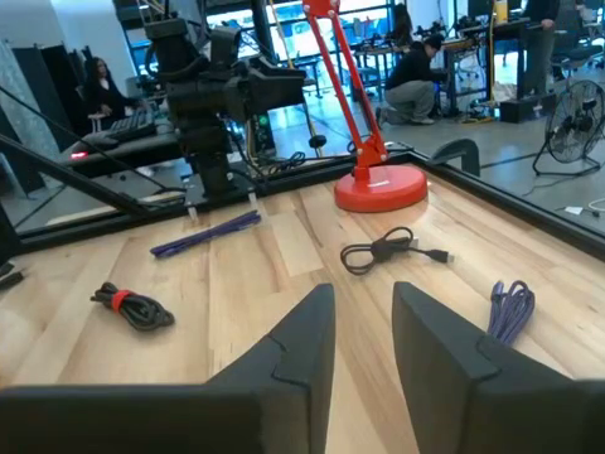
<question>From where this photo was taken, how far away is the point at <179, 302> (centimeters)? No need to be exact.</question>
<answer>About 47cm from the camera.</answer>
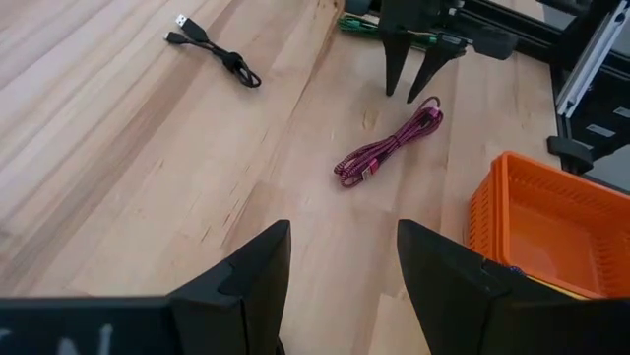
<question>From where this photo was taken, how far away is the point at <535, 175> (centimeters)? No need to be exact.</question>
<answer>About 30cm from the camera.</answer>
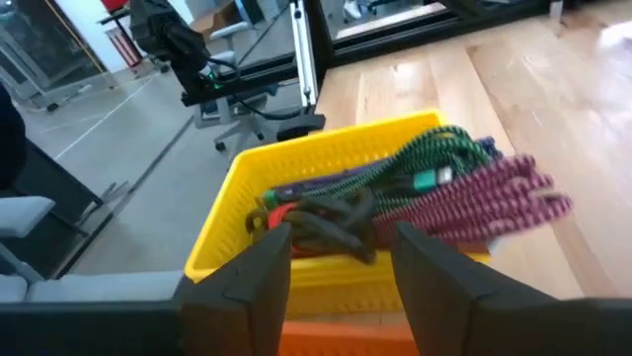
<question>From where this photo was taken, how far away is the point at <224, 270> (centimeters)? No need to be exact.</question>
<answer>About 7cm from the camera.</answer>
